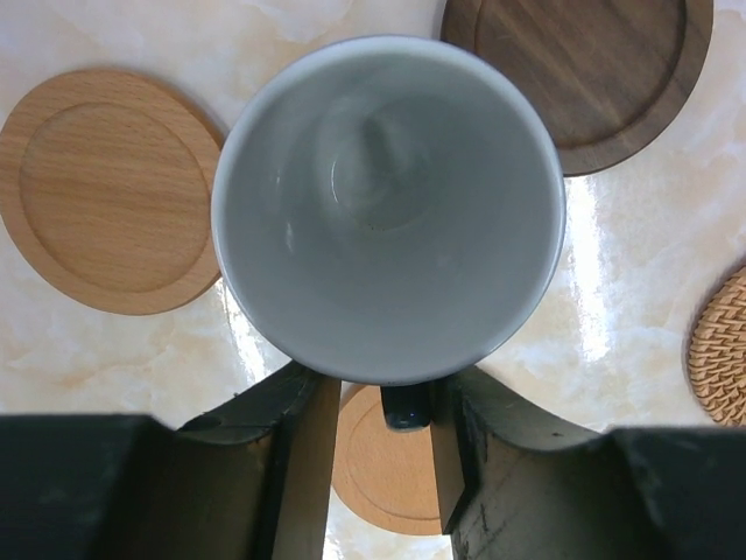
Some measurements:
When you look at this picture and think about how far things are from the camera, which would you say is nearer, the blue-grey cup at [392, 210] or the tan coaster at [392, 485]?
The nearer one is the blue-grey cup.

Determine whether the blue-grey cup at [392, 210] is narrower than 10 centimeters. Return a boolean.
true

